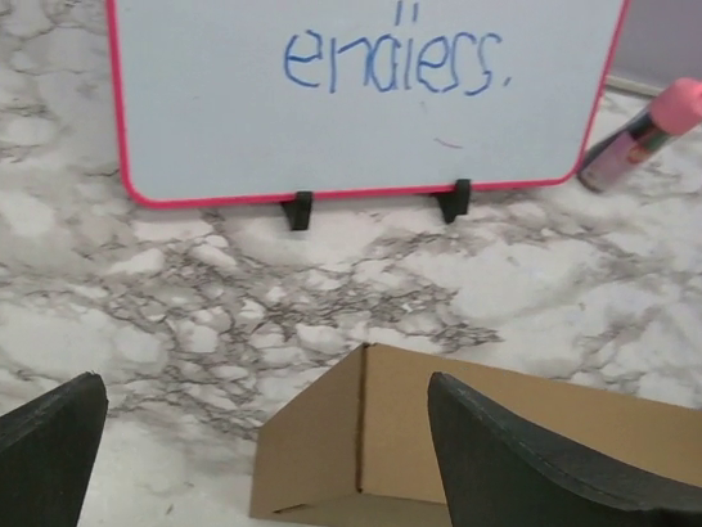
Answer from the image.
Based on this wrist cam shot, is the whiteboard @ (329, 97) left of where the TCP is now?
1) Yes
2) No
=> 2)
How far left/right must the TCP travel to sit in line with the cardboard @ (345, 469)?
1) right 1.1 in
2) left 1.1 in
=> 1)
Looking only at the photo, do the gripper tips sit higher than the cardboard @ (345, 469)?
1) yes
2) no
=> 1)
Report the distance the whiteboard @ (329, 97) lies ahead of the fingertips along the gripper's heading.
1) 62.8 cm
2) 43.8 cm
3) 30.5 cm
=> 3)
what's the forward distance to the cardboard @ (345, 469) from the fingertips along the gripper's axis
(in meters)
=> 0.014 m.
